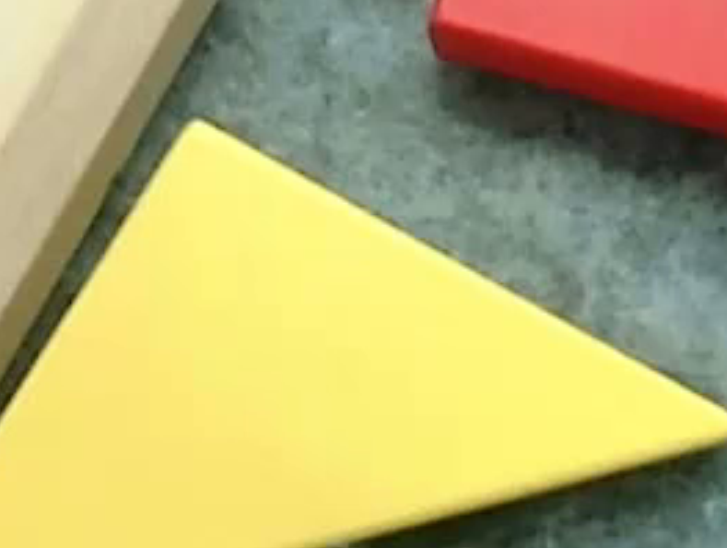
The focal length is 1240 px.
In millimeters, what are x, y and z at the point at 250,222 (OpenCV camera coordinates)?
(-12, -5, 134)

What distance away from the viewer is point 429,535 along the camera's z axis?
0.134 m

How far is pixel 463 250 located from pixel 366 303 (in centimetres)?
1.5

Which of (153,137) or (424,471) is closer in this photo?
(424,471)

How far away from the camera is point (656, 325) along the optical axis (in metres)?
0.135

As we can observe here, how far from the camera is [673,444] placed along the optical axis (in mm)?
124

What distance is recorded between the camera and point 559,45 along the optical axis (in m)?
0.132

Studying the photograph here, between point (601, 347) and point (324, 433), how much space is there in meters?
0.030

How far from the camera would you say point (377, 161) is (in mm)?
143

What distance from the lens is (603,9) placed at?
5.22 inches

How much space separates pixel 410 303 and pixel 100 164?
0.037 metres

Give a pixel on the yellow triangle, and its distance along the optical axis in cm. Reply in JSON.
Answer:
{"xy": [291, 405], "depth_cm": 12.9}

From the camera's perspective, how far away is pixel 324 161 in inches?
5.64

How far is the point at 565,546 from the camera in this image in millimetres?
132

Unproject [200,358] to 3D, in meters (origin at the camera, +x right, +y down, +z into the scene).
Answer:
(-0.017, 0.009, 0.131)

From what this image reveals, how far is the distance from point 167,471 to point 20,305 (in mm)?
25
